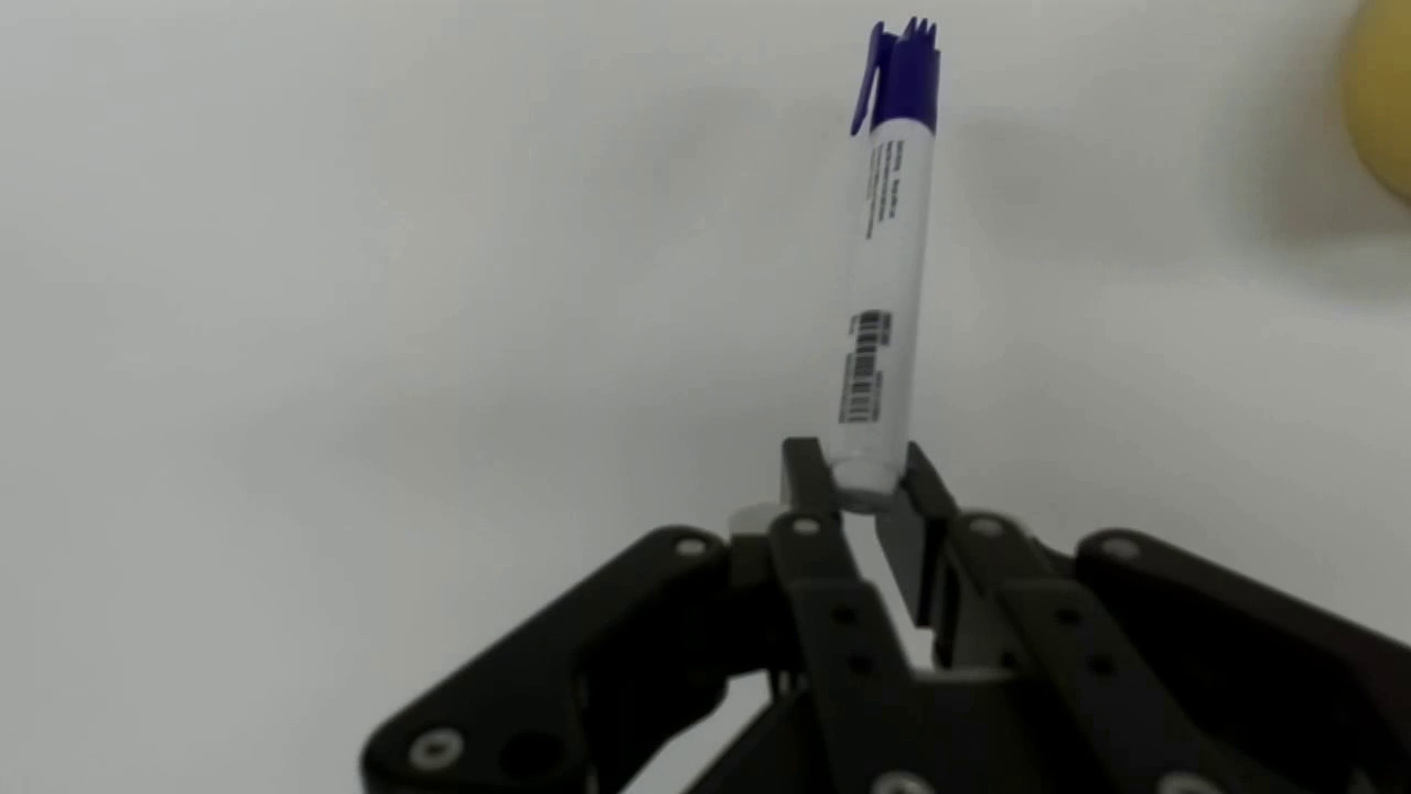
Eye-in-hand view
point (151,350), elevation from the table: 0 cm
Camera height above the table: 28 cm
